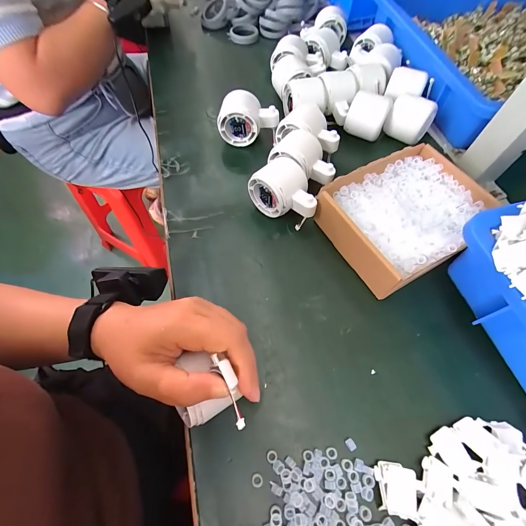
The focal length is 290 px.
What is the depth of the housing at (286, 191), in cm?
34.7
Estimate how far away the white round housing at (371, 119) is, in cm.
41.3
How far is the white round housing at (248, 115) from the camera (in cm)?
41.1
